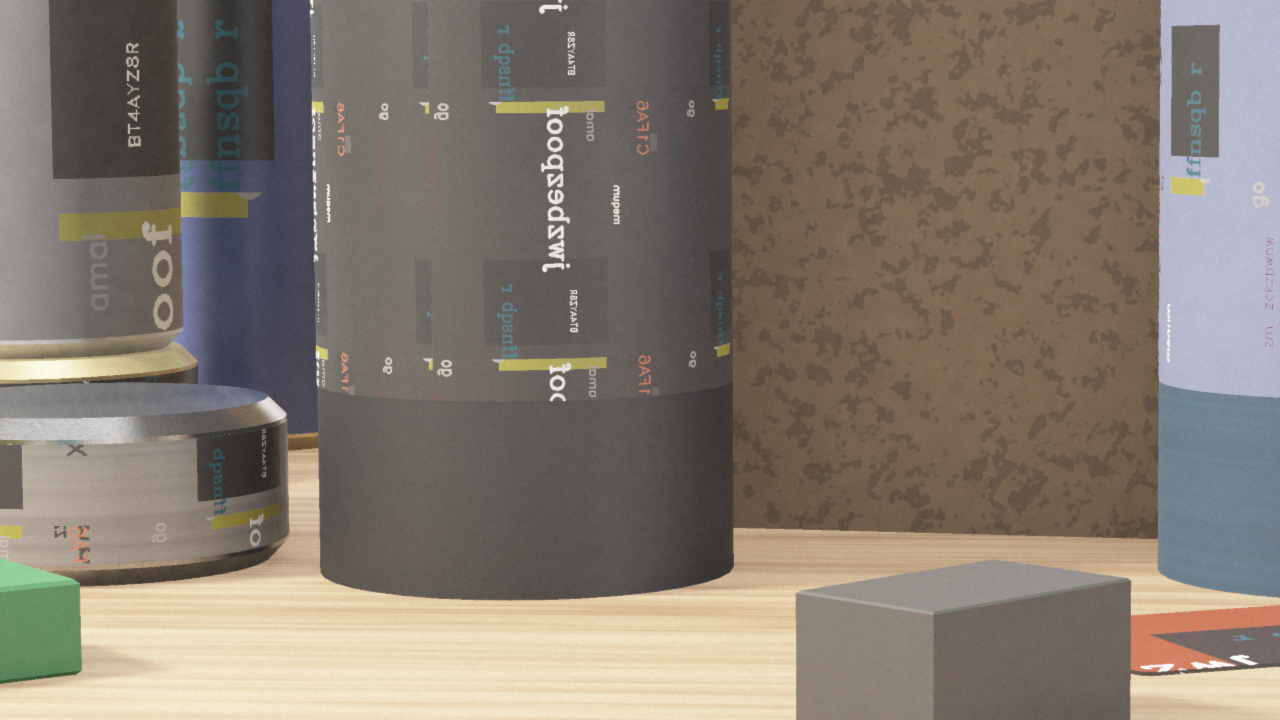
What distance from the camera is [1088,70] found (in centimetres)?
73.0

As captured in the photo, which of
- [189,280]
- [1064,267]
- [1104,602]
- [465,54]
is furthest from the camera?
[189,280]

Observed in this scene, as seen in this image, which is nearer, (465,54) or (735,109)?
(465,54)

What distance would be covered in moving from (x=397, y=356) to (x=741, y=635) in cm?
9.7

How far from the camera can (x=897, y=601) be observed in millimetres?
506

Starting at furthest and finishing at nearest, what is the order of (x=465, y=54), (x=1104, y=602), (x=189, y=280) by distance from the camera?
(x=189, y=280) > (x=465, y=54) > (x=1104, y=602)

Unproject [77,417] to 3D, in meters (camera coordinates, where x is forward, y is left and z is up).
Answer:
(0.679, 0.116, -0.012)

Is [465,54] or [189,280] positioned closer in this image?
[465,54]

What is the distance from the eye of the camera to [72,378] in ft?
2.657

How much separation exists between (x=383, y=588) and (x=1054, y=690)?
0.192m

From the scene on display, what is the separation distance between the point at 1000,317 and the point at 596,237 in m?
0.125

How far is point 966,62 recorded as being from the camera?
73.7 cm

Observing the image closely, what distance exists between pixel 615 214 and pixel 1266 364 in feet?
0.434

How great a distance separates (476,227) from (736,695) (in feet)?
0.443

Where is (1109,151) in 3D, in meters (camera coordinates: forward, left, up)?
(0.731, -0.104, 0.046)

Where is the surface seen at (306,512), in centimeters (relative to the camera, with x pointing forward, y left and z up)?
(79.1, 8.0, -3.7)

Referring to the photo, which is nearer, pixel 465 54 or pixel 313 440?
pixel 465 54

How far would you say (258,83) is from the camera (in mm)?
904

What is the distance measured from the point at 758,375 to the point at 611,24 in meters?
0.128

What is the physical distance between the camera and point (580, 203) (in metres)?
0.653

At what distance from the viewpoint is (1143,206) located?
0.730 metres

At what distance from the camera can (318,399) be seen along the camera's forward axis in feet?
2.267

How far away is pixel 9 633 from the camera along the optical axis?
1.879 ft
